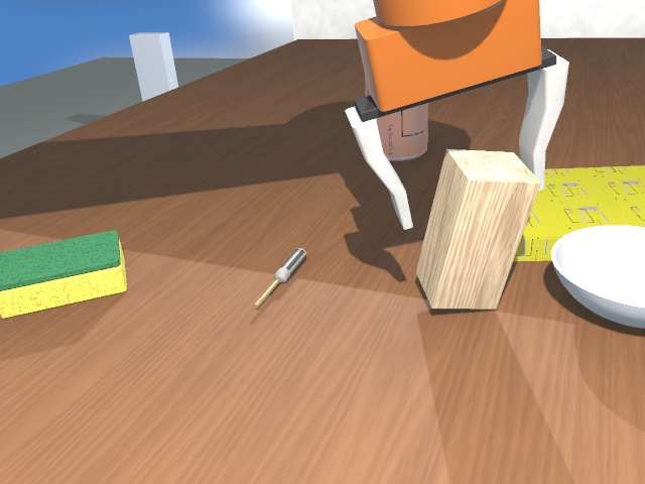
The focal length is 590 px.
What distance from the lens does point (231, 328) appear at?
427 mm

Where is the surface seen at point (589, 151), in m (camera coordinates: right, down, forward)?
(0.313, -0.106, 0.696)

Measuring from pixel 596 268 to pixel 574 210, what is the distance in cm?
8.1

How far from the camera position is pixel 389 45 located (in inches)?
12.25

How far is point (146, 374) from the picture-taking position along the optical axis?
38.7cm

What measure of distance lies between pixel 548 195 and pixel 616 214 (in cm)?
6.3

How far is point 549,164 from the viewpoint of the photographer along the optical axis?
2.191ft

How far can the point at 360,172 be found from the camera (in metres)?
0.686

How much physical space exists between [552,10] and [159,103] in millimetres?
905

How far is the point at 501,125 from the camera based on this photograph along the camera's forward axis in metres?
0.809

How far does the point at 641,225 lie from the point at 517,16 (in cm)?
25.1

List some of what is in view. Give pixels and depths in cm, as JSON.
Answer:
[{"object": "screwdriver", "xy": [285, 271], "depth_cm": 47.4}, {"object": "sponge", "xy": [60, 273], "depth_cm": 45.7}, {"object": "block", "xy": [475, 228], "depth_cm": 38.0}]

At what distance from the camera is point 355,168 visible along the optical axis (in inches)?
27.51

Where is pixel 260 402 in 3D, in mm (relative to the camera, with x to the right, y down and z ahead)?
(-37, 97, 356)

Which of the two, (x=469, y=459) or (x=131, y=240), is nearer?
(x=469, y=459)

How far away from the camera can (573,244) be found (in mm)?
446

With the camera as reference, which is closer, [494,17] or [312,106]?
[494,17]

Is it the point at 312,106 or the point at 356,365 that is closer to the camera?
the point at 356,365
